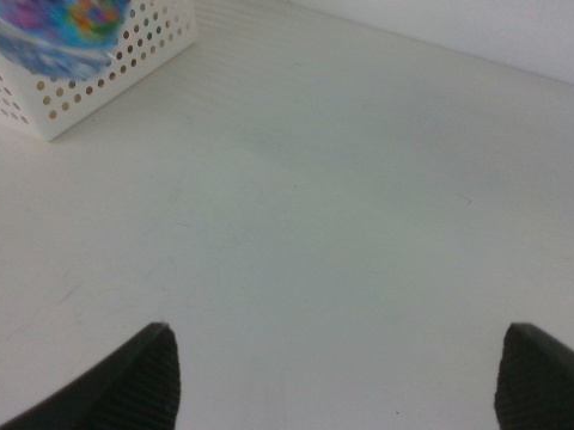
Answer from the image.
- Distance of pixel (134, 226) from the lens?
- 458 millimeters.
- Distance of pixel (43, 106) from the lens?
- 528 millimeters.
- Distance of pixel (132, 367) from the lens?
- 94 millimeters.
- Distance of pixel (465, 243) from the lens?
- 408 millimeters.
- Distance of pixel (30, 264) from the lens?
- 438 millimeters.
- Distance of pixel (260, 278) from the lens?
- 405 millimeters.
